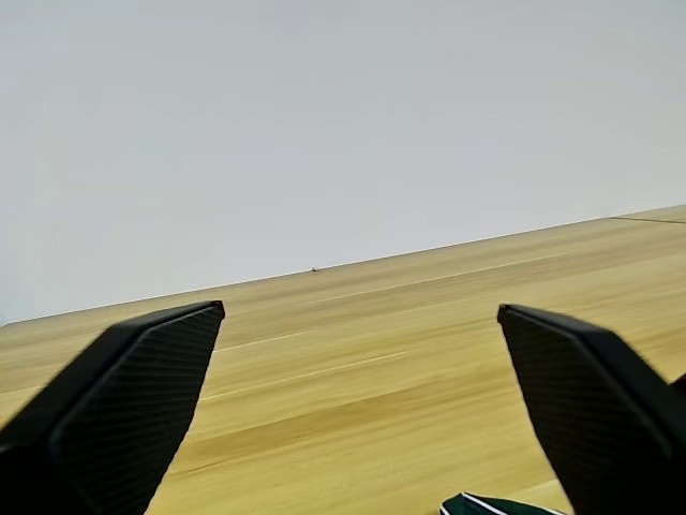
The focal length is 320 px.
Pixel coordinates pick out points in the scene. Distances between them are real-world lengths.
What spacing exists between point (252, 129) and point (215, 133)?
0.074m

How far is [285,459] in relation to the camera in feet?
0.868

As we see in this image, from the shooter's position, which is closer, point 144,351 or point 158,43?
point 144,351

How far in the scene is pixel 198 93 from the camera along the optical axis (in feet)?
2.098

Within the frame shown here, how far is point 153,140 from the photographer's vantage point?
649 millimetres

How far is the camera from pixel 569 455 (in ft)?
0.207

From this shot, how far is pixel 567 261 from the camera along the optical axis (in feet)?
2.102

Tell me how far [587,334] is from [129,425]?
0.087 m

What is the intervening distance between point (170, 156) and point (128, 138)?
3.15 inches

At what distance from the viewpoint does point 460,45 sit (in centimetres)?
70.6

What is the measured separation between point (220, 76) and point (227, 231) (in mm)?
304

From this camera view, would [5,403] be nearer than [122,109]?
Yes

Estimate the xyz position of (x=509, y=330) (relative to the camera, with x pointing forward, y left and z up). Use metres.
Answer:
(0.087, -0.043, -0.014)

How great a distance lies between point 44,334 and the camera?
0.601 m

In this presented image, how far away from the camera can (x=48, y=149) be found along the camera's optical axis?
0.618 metres

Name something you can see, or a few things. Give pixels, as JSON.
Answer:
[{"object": "shirt", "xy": [494, 504]}]

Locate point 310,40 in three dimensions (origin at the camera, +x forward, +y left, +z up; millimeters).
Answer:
(649, 75, 476)

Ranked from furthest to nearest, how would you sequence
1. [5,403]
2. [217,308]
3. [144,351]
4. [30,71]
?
1. [30,71]
2. [5,403]
3. [217,308]
4. [144,351]
